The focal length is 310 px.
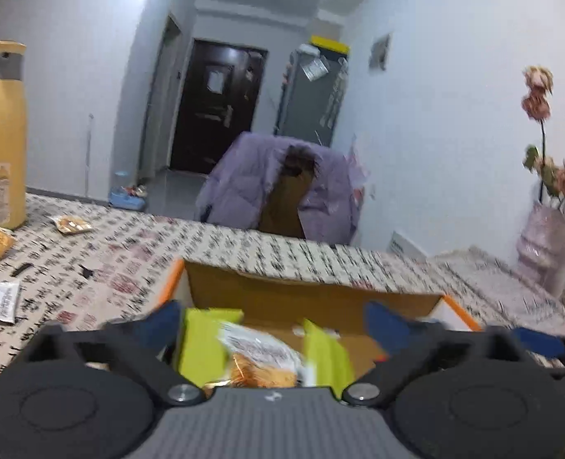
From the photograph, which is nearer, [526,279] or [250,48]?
[526,279]

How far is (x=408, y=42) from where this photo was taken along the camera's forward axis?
5.213ft

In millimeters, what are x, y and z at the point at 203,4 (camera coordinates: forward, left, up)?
(3468, 1116, 3254)

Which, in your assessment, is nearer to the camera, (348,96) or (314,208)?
(314,208)

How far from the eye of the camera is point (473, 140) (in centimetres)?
105.2

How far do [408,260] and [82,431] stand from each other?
2.369 ft

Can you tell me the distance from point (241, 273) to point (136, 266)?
178 millimetres

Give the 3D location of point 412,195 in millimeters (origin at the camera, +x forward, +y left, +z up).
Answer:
(1486, -670, 172)

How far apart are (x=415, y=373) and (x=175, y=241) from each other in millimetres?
486

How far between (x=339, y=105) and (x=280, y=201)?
6.924 feet

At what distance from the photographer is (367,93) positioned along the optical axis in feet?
7.313

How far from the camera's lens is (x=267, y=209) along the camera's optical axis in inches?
46.86

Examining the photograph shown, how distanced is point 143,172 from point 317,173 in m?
2.972

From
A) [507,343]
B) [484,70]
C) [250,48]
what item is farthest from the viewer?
[250,48]

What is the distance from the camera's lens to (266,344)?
8.32 inches

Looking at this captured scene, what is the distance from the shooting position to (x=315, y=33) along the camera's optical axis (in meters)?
3.252

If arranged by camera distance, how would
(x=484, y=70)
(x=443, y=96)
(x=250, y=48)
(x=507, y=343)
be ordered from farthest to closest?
(x=250, y=48)
(x=443, y=96)
(x=484, y=70)
(x=507, y=343)

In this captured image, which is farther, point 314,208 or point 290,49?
point 290,49

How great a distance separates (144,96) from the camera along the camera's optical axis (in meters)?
2.774

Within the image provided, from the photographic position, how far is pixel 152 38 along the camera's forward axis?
7.952ft

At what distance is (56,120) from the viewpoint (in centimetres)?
206.5

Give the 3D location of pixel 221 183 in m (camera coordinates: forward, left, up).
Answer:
(1.126, 0.226, 0.171)

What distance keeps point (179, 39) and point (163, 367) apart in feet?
14.175
